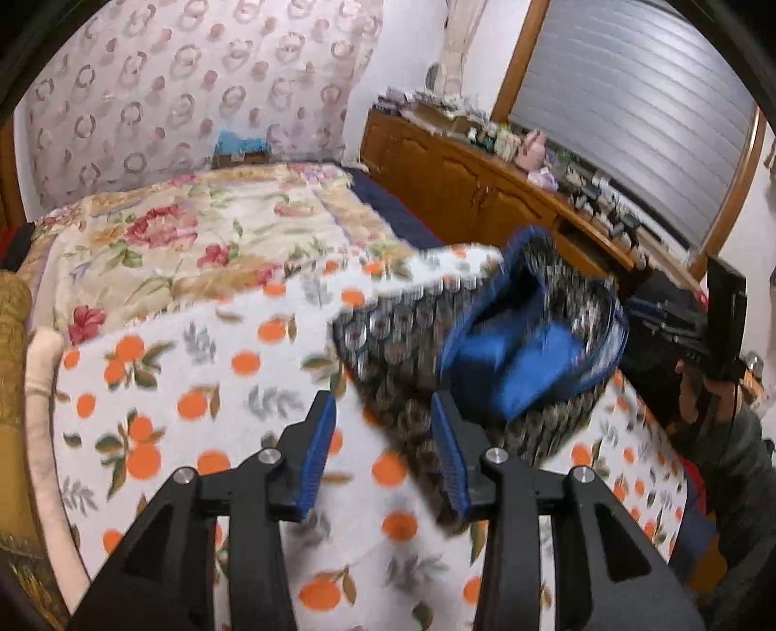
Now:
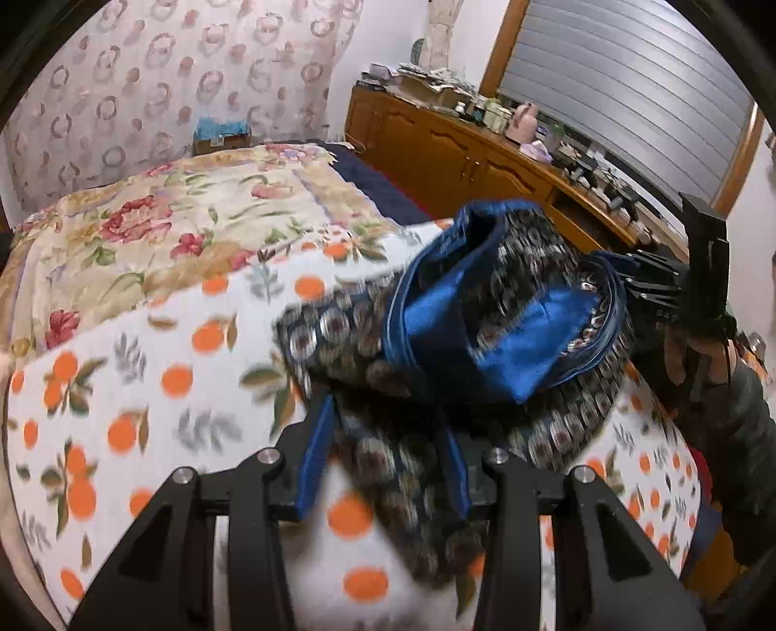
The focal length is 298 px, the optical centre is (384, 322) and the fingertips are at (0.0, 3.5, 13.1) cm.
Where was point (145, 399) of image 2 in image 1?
[215, 377]
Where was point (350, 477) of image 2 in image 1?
[389, 440]
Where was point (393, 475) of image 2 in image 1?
[430, 431]
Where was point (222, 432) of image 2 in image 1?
[287, 404]
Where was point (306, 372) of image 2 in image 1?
[359, 358]
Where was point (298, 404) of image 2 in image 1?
[349, 385]
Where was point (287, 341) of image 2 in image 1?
[342, 336]
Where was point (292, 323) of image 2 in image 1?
[347, 322]
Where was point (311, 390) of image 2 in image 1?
[364, 373]
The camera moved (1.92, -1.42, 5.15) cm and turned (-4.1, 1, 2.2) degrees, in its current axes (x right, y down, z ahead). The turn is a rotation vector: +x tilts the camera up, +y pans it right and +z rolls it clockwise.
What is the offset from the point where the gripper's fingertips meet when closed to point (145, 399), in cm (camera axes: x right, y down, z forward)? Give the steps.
Match in image 1: (215, 377)
Lens distortion: too large to triangulate
Depth ≈ 12.0 cm
Right of the camera ≈ -13.2 cm
Down from the camera ≈ 4.3 cm
Offset = (right, down, depth) − fingertips = (-13.2, 4.3, 12.0) − (0.0, 3.5, 13.1) = (-13.2, 0.8, -1.1) cm
Between the fingers? no
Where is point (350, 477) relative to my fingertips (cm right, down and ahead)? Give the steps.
Match in image 1: (389, 440)
Lens distortion: too large to triangulate
Depth ≈ 12.9 cm
Right of the camera ≈ -1.7 cm
Down from the camera ≈ 7.5 cm
Offset = (right, down, depth) − fingertips = (-1.7, 7.5, 12.9) − (0.0, 3.5, 13.1) = (-1.7, 4.0, -0.2) cm
Between the fingers? no
